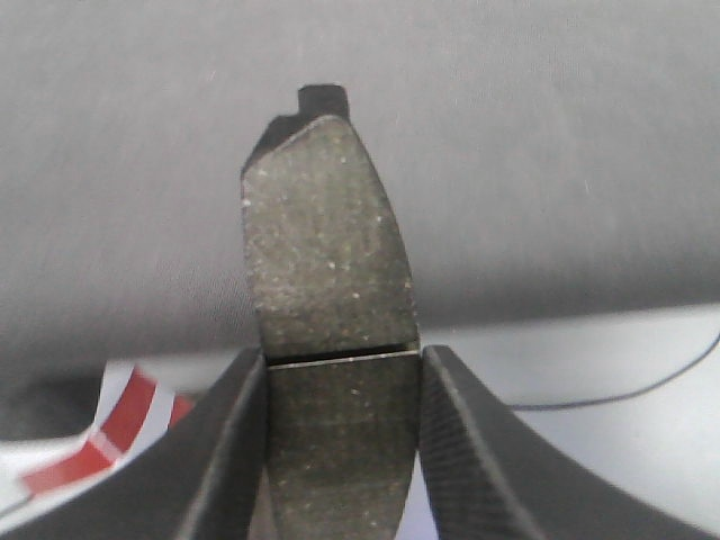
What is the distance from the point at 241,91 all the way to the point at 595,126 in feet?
0.903

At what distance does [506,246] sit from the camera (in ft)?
1.164

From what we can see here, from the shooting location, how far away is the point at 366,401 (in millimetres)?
122

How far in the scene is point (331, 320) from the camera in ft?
0.393

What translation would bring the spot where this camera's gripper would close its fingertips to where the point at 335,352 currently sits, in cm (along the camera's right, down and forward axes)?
(-0.2, -0.7, 0.1)

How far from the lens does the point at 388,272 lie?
119 mm

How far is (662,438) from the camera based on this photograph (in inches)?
37.82

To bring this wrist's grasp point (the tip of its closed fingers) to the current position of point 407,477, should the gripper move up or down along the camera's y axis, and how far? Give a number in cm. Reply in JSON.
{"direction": "down", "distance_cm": 2.3}

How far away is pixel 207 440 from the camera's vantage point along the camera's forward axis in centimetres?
8.2

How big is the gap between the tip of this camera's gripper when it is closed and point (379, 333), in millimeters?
13

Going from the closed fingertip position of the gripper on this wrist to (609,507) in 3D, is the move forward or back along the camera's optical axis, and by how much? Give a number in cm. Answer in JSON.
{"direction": "back", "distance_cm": 5.5}

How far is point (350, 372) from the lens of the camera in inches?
4.74

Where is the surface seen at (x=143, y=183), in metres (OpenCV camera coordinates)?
(-0.141, -0.043, 0.394)

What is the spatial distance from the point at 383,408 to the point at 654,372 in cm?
107.5

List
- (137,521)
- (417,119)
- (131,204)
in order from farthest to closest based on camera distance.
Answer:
(417,119) → (131,204) → (137,521)

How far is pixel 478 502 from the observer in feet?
0.263

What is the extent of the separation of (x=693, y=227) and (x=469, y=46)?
0.747ft

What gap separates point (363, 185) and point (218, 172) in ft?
0.967

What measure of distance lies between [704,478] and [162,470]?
1.066m

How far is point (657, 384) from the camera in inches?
39.77

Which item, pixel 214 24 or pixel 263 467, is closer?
pixel 263 467

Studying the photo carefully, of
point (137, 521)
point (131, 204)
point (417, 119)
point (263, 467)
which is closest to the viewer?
point (137, 521)

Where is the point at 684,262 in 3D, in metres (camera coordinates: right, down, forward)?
(0.216, 0.011, 0.354)

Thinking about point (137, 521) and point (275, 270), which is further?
point (275, 270)

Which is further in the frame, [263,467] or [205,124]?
[205,124]

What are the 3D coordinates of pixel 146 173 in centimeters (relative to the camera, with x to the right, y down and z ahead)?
(-14.1, -5.1, 39.9)
